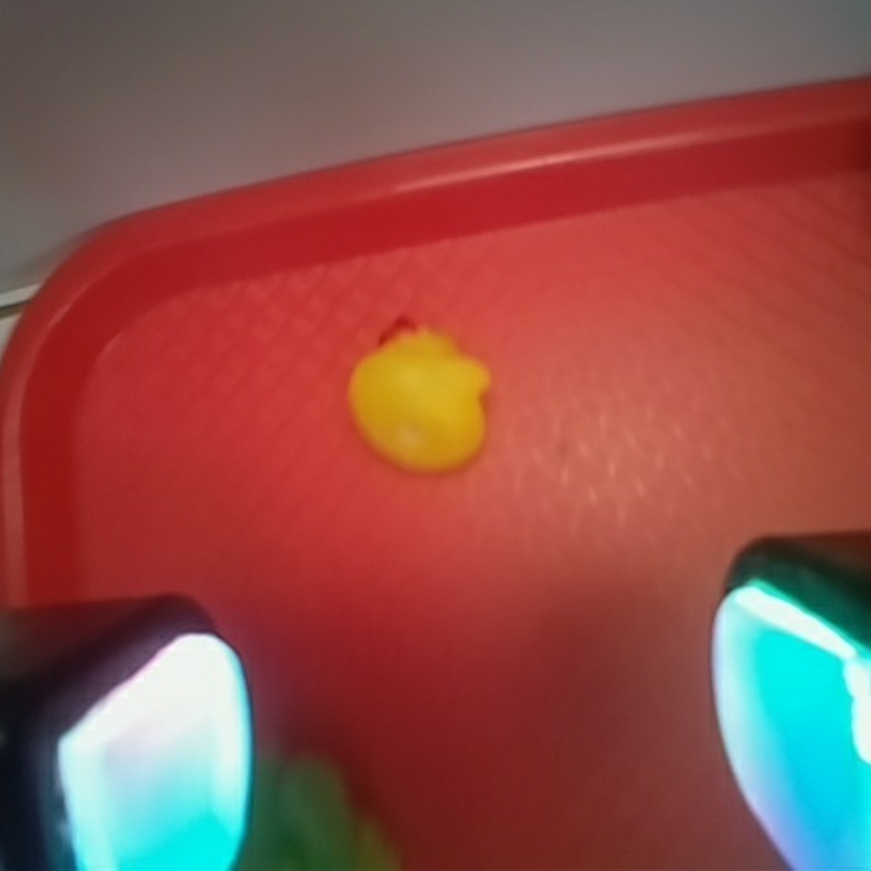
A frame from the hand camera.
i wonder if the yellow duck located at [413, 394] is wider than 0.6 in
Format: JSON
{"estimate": true}
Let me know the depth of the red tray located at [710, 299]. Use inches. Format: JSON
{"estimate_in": 6.4}
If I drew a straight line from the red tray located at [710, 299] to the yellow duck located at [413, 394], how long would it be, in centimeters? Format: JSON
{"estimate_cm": 7.9}
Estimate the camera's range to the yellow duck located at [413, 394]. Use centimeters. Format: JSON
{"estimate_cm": 14.5}
